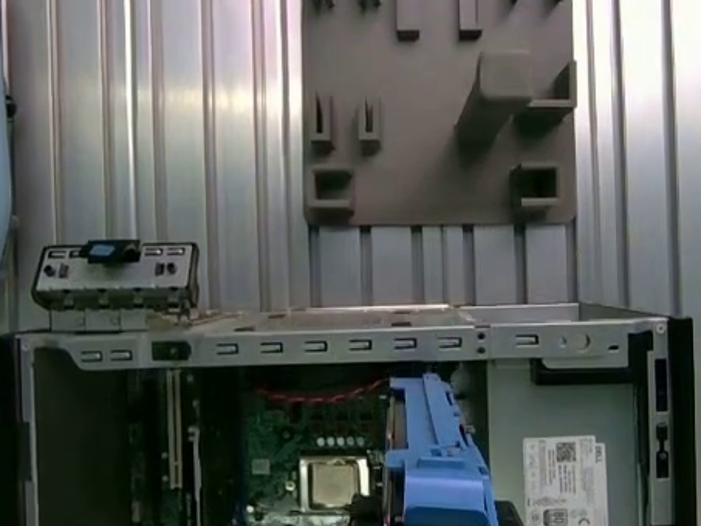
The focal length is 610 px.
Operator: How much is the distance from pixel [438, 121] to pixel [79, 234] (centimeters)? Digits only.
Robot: 29.1
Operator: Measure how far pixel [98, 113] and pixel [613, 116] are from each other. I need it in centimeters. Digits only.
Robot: 40.1
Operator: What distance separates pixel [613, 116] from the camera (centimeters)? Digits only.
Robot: 46.2
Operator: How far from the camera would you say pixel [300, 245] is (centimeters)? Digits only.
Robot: 47.7
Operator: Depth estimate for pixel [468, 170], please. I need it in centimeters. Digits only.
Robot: 46.2
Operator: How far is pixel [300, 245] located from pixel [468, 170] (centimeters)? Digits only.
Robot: 14.0
